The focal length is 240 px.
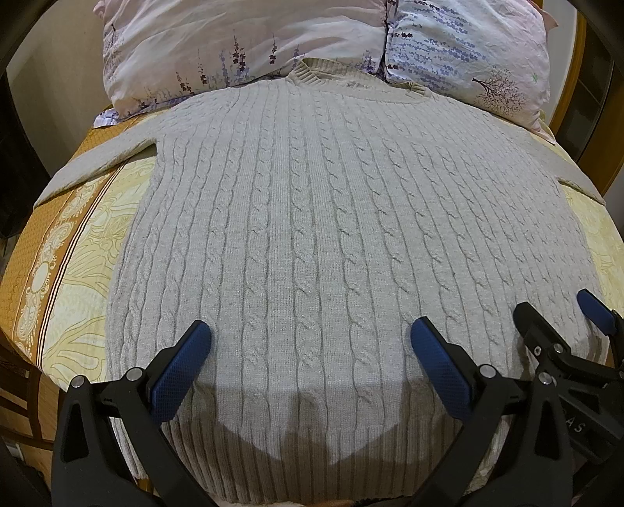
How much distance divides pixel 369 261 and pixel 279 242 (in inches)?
2.08

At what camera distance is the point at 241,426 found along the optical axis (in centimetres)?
8.5

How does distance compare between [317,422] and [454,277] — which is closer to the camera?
[317,422]

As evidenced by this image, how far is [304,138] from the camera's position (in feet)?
0.663

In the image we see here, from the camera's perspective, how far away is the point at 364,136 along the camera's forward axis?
0.672 feet

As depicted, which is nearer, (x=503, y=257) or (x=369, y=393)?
(x=369, y=393)

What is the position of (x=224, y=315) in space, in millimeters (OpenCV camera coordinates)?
(-44, 32, 114)

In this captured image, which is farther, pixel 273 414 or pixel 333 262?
pixel 333 262

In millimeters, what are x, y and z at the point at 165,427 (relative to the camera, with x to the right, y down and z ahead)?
(-73, 87, 79)

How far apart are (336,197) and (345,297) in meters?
0.071

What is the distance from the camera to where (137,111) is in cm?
32.0

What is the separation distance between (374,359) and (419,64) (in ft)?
1.361

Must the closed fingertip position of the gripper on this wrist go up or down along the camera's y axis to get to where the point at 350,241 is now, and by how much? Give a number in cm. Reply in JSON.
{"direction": "up", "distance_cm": 4.1}

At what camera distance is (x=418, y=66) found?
0.269 m

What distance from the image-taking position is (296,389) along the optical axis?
96 millimetres

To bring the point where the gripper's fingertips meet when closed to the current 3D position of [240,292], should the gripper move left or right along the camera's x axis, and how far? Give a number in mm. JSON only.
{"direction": "left", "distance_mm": 37}

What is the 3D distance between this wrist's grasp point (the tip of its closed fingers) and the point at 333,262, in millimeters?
32

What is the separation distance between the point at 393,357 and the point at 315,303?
4.7cm

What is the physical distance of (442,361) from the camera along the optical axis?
75 millimetres

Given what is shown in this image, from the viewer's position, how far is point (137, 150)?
0.208 m

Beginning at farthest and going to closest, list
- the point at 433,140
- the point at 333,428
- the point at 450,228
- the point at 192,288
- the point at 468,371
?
the point at 433,140 → the point at 450,228 → the point at 192,288 → the point at 333,428 → the point at 468,371

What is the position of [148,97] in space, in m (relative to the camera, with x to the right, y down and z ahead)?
(-0.297, -0.285, 0.294)

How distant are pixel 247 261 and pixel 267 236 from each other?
0.066 ft

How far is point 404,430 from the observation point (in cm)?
8.3

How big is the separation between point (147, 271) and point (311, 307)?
0.105 meters

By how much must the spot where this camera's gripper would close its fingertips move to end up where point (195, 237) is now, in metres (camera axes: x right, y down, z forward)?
(-0.073, -0.045, 0.010)

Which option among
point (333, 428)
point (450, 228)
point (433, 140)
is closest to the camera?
point (333, 428)
